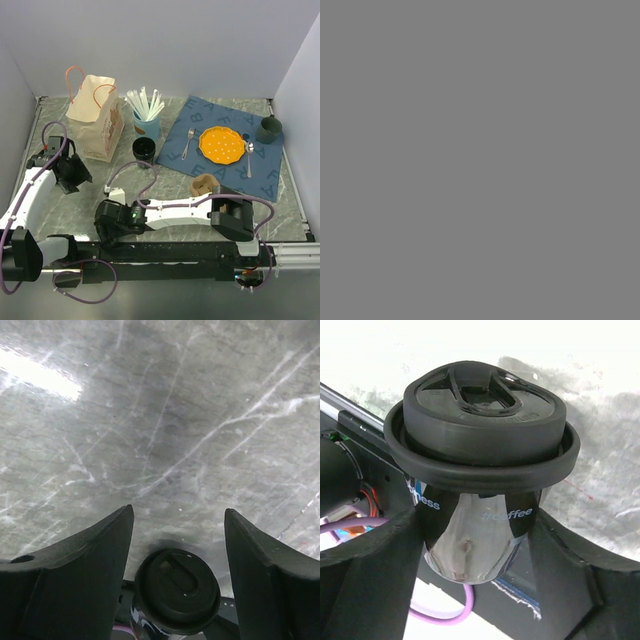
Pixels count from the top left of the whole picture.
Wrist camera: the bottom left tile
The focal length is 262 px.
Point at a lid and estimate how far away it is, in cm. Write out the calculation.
Pixel: (176, 590)
Endpoints: (143, 563), (213, 619)
Span in pixels = √((213 - 143)² + (619 - 563)²) = 90 px
Actual span ≈ 8.7 cm
Depth = focal length · actual span / span in pixels = 262 · 8.7 / 90 = 25.3 cm
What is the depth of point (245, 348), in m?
0.20
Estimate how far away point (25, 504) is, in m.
0.23
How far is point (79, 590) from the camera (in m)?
0.08
